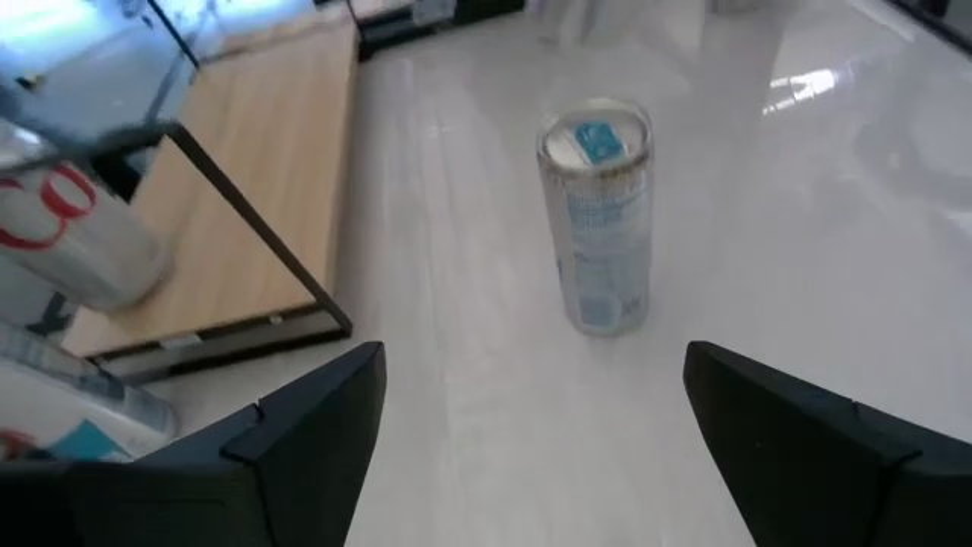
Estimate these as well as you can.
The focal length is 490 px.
* **the blue-and-silver can grip opening:** 0.048 meters
* **the blue-and-silver can z distance from camera:** 0.222 meters
